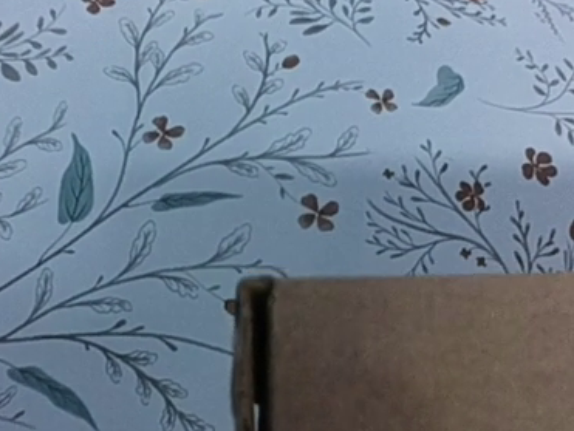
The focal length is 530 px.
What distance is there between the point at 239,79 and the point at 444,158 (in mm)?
83

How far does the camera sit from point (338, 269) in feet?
0.560

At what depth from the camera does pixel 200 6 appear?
0.690 ft

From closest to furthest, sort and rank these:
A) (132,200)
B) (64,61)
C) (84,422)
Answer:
(84,422) < (132,200) < (64,61)

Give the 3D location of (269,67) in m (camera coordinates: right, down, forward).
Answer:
(-0.006, -0.058, 0.200)

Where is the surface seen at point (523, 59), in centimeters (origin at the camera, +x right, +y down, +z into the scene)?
(10.7, -7.0, 21.5)

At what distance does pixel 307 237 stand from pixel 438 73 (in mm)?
92

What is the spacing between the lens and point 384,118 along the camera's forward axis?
0.195 metres

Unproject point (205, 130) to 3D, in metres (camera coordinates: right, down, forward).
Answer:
(-0.029, -0.031, 0.187)

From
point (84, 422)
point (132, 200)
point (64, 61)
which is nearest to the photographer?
point (84, 422)

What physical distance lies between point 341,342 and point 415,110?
0.161 m

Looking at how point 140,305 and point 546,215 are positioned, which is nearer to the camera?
point 140,305

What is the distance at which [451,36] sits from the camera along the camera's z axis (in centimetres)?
21.6

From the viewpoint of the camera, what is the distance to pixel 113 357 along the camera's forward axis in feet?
0.503

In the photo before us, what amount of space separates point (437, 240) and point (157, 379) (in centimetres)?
10.4

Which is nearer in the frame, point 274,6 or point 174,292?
point 174,292

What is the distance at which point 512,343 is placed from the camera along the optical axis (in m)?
0.052

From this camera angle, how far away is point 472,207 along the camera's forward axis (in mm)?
184

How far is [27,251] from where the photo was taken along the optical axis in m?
0.164

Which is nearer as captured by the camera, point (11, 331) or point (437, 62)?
point (11, 331)

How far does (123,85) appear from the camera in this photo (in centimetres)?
19.2

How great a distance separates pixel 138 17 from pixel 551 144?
18.0cm
